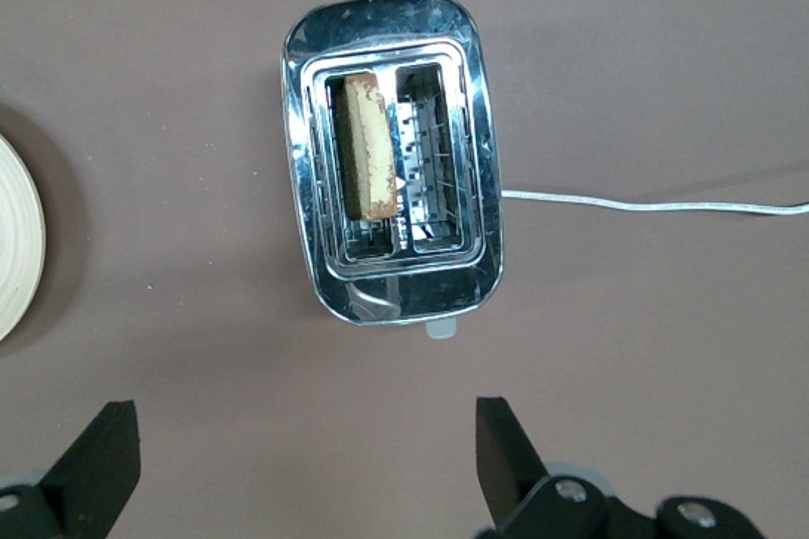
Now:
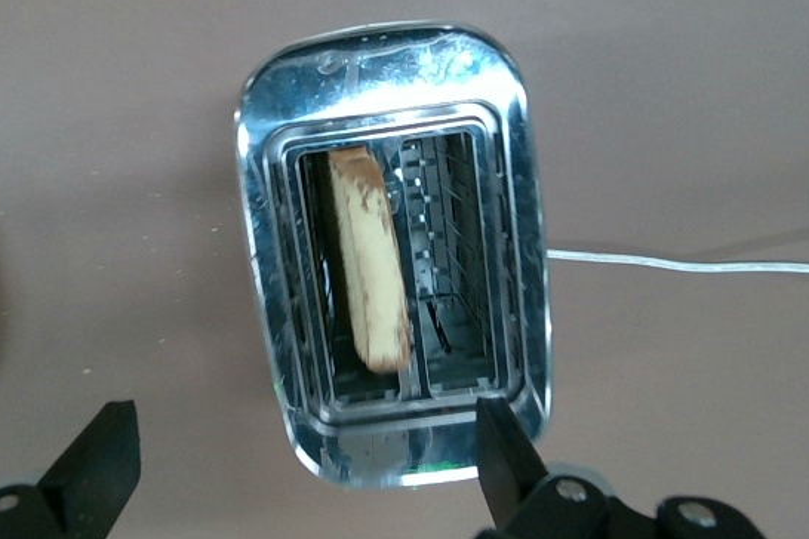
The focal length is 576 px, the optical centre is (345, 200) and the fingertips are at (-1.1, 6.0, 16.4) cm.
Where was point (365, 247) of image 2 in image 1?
[368, 122]
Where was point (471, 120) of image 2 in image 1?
[442, 55]
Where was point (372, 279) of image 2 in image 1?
[372, 142]
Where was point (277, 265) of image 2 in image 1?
[309, 154]
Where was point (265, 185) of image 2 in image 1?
[301, 99]
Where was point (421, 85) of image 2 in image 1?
[407, 30]
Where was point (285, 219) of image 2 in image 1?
[314, 124]
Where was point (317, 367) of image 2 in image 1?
[336, 235]
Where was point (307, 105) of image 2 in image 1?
[331, 44]
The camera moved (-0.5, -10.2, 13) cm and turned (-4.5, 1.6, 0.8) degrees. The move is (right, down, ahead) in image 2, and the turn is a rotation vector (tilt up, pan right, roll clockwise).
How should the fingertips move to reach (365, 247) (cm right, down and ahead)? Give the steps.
In image 1: (368, 122)
Lens distortion: small
Without the rotation = (368, 122) rotated by (4.5, -1.6, -0.8) degrees = (351, 75)
Parallax in y = 75 - 247 = -172 px
Pixels from centre = 75 - 200 = -125 px
Depth = (focal length * move down - pixels from centre * move ahead) / parallax = (576 * (-10.2) - (-125) * 13) / (-172) = (-5875.2 - (-1625)) / (-172) = -4250.2 / (-172) = 24.7 cm
Right of the camera = (x - centre x) * depth / focal length = (365 - 345) * 24.7 / 576 = 0.9 cm
Down from the camera = (y - centre y) * depth / focal length = (247 - 200) * 24.7 / 576 = 2.0 cm
From the fingertips = (right, down, depth) - fingertips = (0.9, 2.0, 24.7) - (-1.1, 6.0, 16.4) = (2.0, -4.0, 8.3) cm
Between the fingers? no
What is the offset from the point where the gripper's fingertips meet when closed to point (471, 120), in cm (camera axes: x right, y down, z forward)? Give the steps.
In image 1: (442, 55)
Lens distortion: small
Without the rotation = (442, 55) rotated by (4.5, -1.6, -0.8) degrees = (425, 5)
Parallax in y = 5 - 120 = -115 px
Pixels from centre = 5 - 200 = -195 px
Depth = (focal length * move down - pixels from centre * move ahead) / parallax = (576 * (-10.2) - (-195) * 13) / (-115) = (-5875.2 - (-2535)) / (-115) = -3340.2 / (-115) = 29.0 cm
Right of the camera = (x - centre x) * depth / focal length = (471 - 345) * 29.0 / 576 = 6.3 cm
Down from the camera = (y - centre y) * depth / focal length = (120 - 200) * 29.0 / 576 = -4.0 cm
From the fingertips = (right, down, depth) - fingertips = (6.3, -4.0, 29.0) - (-1.1, 6.0, 16.4) = (7.4, -10.0, 12.6) cm
Between the fingers? no
